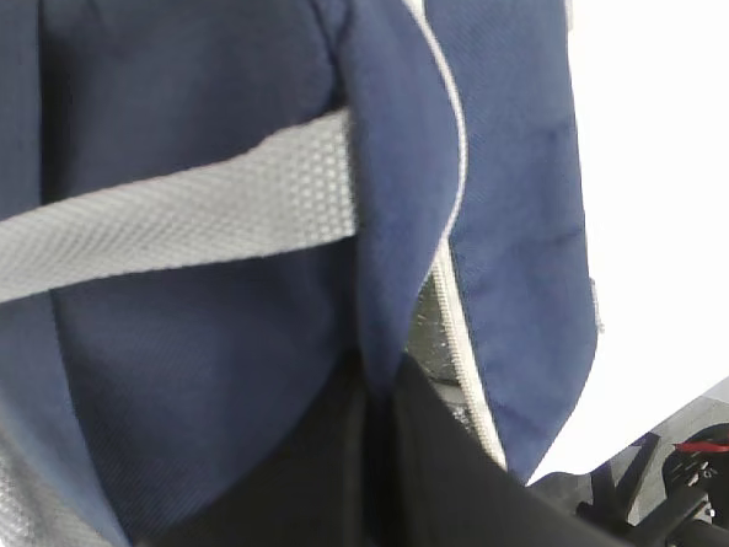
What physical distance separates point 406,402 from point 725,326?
0.607 m

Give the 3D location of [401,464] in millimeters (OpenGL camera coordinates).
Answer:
(5, -26, -82)

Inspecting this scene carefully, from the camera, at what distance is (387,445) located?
0.100m

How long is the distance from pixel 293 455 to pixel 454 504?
0.023 meters

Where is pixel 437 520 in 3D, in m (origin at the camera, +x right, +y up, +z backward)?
(0.008, -0.026, -0.064)

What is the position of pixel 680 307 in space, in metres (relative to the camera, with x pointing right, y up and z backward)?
(0.281, -0.031, -0.542)

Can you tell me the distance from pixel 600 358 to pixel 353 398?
44.2cm

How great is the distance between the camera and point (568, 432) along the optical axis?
48.8 cm

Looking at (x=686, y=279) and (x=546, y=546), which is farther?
(x=686, y=279)

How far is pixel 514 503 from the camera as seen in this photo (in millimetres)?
69

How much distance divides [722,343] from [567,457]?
0.744 ft

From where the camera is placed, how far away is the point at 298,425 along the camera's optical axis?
8.8 centimetres

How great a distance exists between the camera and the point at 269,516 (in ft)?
0.210

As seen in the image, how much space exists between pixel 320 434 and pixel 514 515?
3.0 cm

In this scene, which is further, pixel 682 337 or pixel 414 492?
pixel 682 337

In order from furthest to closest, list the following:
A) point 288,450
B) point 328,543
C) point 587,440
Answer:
point 587,440 > point 288,450 > point 328,543

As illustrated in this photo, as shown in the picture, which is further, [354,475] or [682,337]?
[682,337]

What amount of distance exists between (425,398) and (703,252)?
53.6cm

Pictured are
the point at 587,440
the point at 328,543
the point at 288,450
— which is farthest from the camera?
the point at 587,440

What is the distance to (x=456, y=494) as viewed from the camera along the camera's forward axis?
2.78 inches

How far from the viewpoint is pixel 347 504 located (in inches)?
2.67

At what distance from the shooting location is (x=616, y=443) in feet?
1.722

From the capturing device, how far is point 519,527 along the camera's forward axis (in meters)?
0.063
